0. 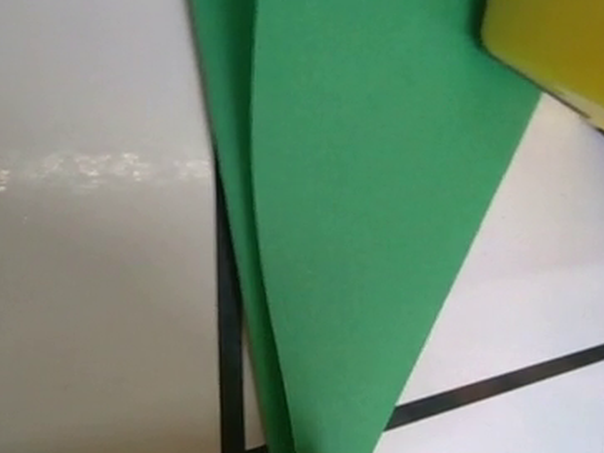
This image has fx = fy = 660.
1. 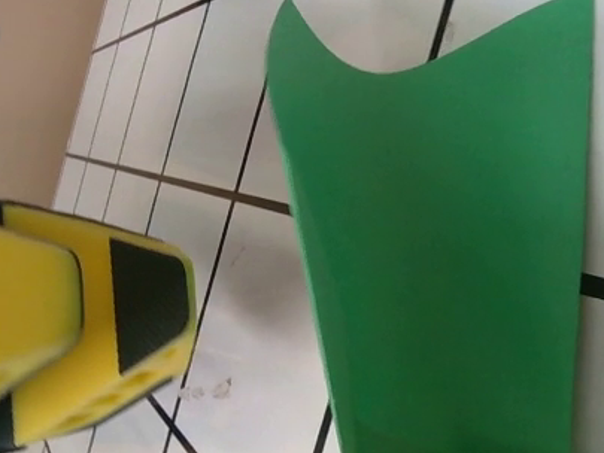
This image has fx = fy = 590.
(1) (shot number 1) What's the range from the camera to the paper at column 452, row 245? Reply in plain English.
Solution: The camera is 5.2 inches from the paper at column 452, row 245.
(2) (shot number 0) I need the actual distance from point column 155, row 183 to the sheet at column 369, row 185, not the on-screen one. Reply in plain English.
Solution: roughly 1.3 inches
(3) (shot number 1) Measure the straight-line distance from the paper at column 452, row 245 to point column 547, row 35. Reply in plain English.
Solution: Somewhere around 2.0 inches.
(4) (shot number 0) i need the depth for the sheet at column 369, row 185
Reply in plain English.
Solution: Around 3.8 inches.
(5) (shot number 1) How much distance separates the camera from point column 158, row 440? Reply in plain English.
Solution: Roughly 10.0 inches.
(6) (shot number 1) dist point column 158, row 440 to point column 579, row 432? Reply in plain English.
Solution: roughly 7.9 inches
